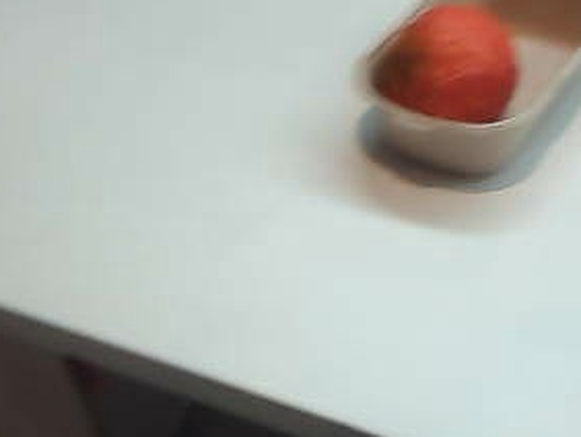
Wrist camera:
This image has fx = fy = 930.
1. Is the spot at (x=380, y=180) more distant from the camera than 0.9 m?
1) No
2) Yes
1
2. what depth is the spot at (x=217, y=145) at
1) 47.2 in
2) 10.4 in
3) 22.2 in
3
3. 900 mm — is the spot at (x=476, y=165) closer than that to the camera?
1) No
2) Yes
2
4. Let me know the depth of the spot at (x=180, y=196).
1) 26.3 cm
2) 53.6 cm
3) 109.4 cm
2
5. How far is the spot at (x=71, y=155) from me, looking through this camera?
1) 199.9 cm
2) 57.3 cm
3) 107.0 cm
2
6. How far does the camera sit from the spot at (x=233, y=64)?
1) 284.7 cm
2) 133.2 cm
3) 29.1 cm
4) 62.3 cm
4
